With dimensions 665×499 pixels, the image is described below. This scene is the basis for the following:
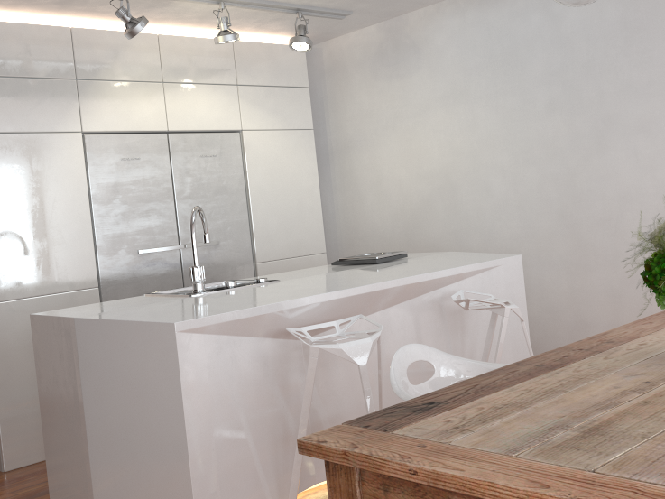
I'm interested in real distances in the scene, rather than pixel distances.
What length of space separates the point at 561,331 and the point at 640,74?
5.13 feet

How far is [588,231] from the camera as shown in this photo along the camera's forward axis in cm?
454

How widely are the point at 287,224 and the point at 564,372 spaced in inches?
148

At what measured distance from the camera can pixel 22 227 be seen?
4504 millimetres

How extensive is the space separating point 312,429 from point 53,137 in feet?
7.76

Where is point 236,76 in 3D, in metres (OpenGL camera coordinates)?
(-0.65, 1.18, -5.46)

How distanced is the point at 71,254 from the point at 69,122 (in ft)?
2.52

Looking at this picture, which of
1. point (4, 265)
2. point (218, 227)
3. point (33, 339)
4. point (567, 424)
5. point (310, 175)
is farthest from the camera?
point (310, 175)

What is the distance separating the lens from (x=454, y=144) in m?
5.22

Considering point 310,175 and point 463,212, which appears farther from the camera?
point 310,175

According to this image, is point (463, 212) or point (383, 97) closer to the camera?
point (463, 212)

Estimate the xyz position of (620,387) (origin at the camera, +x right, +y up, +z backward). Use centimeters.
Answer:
(68, -33, -187)

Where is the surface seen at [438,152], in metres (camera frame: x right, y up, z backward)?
(0.71, 0.66, -5.34)

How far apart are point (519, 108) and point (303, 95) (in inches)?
67.6

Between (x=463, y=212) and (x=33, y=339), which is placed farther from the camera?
(x=463, y=212)

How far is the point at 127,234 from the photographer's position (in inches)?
194

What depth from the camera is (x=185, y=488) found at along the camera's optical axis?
2988mm

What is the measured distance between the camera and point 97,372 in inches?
125

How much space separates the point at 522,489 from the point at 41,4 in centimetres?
404

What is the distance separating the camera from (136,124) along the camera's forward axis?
497cm

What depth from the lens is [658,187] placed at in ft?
13.8

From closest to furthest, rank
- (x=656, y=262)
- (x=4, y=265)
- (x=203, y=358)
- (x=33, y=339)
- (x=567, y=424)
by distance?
1. (x=567, y=424)
2. (x=656, y=262)
3. (x=203, y=358)
4. (x=33, y=339)
5. (x=4, y=265)

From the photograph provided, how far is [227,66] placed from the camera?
5409 millimetres
